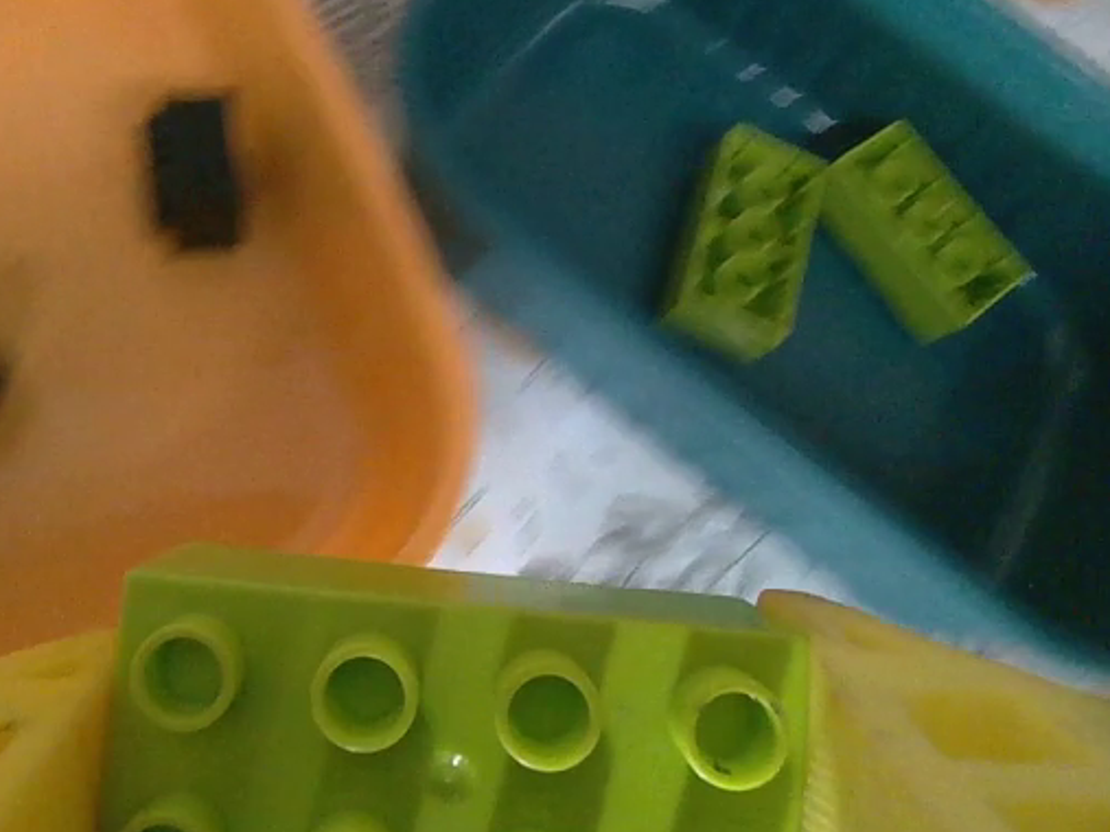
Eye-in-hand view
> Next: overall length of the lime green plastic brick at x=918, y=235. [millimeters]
In the real world, the longest dimension of the lime green plastic brick at x=918, y=235 is about 63 millimeters.
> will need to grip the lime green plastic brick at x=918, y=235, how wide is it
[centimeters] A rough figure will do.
From the image, the width of the lime green plastic brick at x=918, y=235 is estimated at 4 centimeters.
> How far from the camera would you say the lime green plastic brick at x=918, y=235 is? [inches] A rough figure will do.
The z-distance from the camera to the lime green plastic brick at x=918, y=235 is 11 inches.
